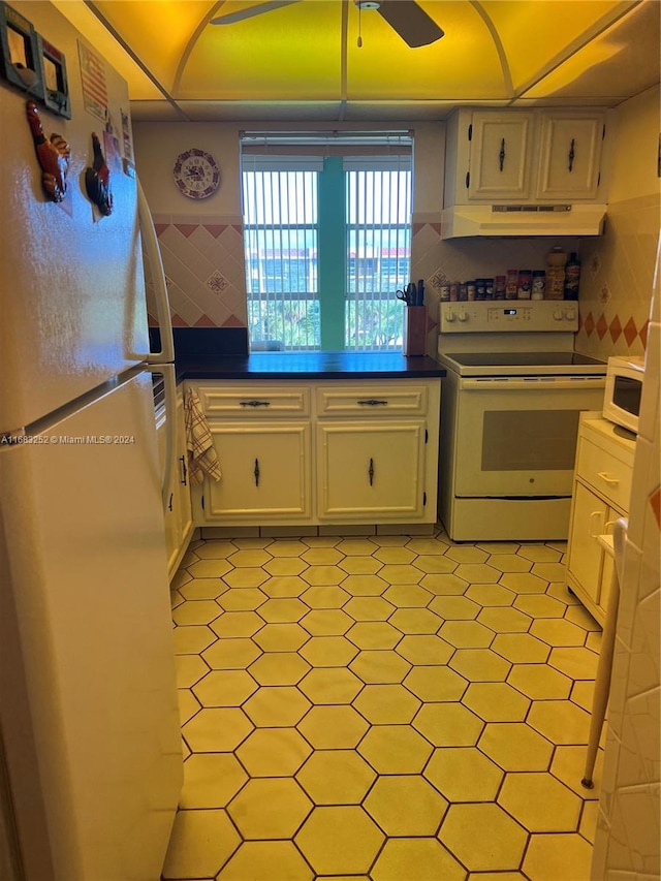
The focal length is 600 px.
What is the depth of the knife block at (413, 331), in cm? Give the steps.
Edge pixels: (416, 305), (414, 357)
Actual size: about 28.7 cm
Size in the image = sqrt((416 - 414)^2 + (357 - 305)^2) = 52 px
Distance = focal length * actual size / size in the image = 600 * 28.7 / 52 = 331.2 cm
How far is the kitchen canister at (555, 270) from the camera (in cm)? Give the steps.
Edge pixels: (557, 247), (553, 300)
Actual size: about 29.1 cm
Size in the image = sqrt((557 - 553)^2 + (300 - 247)^2) = 53 px
Distance = focal length * actual size / size in the image = 600 * 29.1 / 53 = 329.4 cm
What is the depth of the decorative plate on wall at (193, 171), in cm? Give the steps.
Edge pixels: (196, 148), (196, 201)
Actual size: about 28.6 cm
Size in the image = 201 - 148 = 53 px
Distance = focal length * actual size / size in the image = 600 * 28.6 / 53 = 323.8 cm
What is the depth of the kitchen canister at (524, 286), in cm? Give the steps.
Edge pixels: (526, 269), (523, 300)
Actual size: about 16.8 cm
Size in the image = sqrt((526 - 523)^2 + (300 - 269)^2) = 31 px
Distance = focal length * actual size / size in the image = 600 * 16.8 / 31 = 325.2 cm
